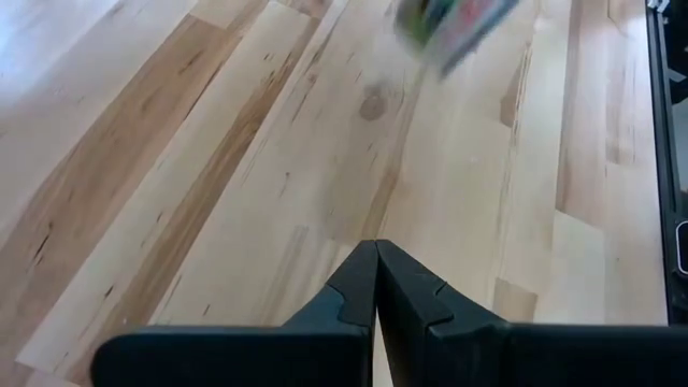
Q1. From this vantage point, how far off is the spot at pixel (492, 185)?
A) 0.256 m B) 0.453 m
A1. A) 0.256 m

Q2. The spot at pixel (470, 87) or the spot at pixel (94, 333): which one is nearer the camera?
A) the spot at pixel (470, 87) B) the spot at pixel (94, 333)
A2. B) the spot at pixel (94, 333)

Q3. which is nearer, the spot at pixel (260, 26) or the spot at pixel (153, 167)
A) the spot at pixel (260, 26) B) the spot at pixel (153, 167)
A3. B) the spot at pixel (153, 167)

Q4. Give the 3D distance separating the spot at pixel (492, 185) and the spot at pixel (153, 167).
A) 0.228 m B) 0.109 m
A4. A) 0.228 m

Q5. If I'm looking through this camera, how far away is the spot at pixel (170, 139)?
A) 0.115 m B) 0.215 m
A5. B) 0.215 m

Q6. What is the direct line distance between the spot at pixel (306, 183) and the spot at pixel (170, 139)?
A) 0.089 m B) 0.401 m C) 0.189 m
A6. A) 0.089 m

Q7. For this image, is the spot at pixel (306, 183) less than 0.1 m away from the camera?
A) No B) Yes
A7. A) No

Q8. If you measured straight from the spot at pixel (260, 26) to the spot at pixel (470, 87) with a ruler, what would you get?
A) 0.175 m B) 0.286 m
A8. A) 0.175 m

